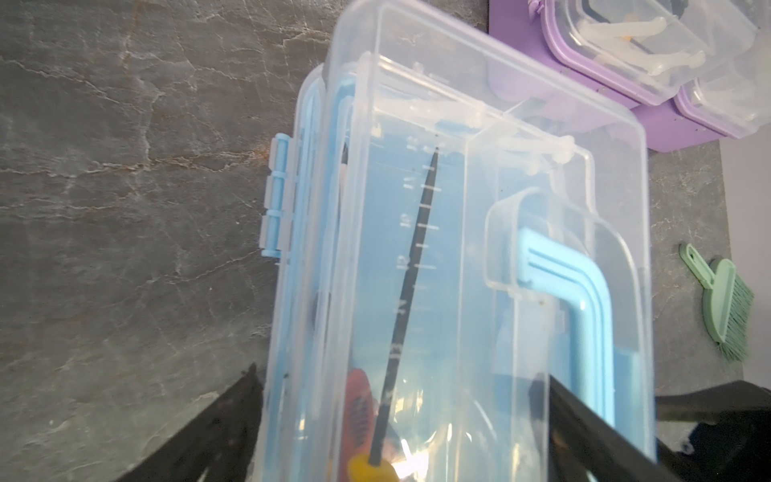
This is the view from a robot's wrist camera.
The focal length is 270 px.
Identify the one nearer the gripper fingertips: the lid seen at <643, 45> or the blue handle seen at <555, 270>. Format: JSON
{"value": "blue handle"}
